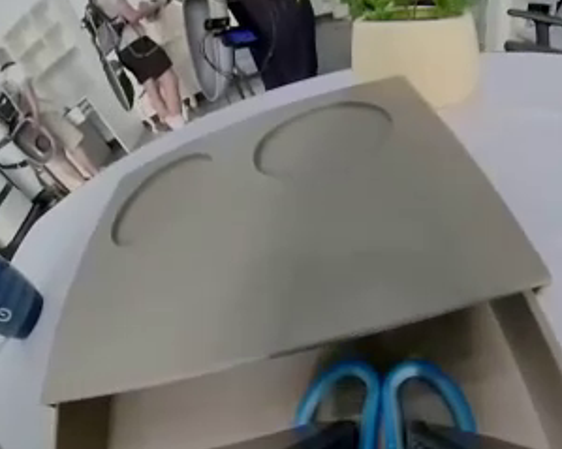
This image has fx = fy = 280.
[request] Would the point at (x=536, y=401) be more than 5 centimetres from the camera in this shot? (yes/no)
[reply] yes
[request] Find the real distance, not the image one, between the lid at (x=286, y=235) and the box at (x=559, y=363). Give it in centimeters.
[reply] 10.8 centimetres
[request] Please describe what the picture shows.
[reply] The picture shows a partly open grey box on a white table with blue looped handles at its opening, a plant in a cream pot behind it, and people standing among equipment in the background.
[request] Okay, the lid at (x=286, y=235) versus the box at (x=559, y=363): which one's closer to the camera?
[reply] the box
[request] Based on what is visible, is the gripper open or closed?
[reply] It cannot be determined with certainty, because only dark parts at the bottom edge are visible and they are partly cut off.
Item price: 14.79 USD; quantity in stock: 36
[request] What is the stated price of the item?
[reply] The stated price of the item is 14.79 USD.
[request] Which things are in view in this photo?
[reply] A grey box, a pair of blue handles, a potted plant, a dark blue object at the left edge, a white table, and people and equipment in the background are in view.
